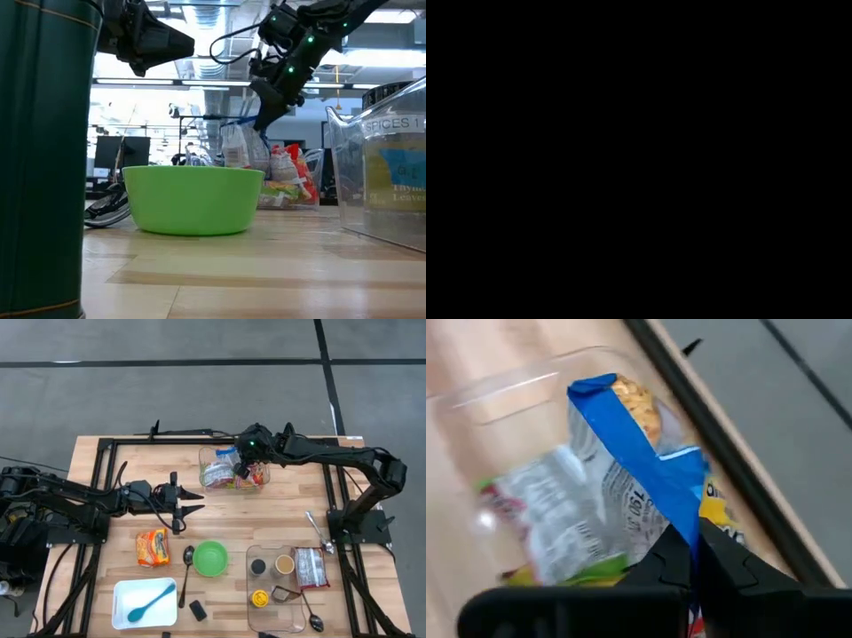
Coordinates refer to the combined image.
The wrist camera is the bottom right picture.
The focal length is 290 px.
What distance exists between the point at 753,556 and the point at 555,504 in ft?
0.49

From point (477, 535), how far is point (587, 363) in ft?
0.69

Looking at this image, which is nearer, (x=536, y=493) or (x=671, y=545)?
(x=671, y=545)

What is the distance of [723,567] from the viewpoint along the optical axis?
0.215ft

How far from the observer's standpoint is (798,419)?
1.43 metres

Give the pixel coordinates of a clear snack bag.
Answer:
(605, 506)

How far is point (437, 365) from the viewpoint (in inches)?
11.93

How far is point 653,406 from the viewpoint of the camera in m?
0.12

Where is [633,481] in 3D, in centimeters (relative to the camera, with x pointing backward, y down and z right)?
(-10.1, 0.1, -0.2)

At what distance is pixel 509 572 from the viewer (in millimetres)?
240

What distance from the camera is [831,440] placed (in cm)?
141.4

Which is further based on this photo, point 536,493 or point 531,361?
point 531,361

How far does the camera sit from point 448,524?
0.25m

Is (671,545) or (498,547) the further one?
(498,547)

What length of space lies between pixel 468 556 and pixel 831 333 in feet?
7.46

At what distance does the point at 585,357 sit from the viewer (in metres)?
0.33

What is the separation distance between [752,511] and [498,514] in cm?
23.8

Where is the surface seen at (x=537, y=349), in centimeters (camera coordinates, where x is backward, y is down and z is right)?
(-32.8, -14.3, -11.0)
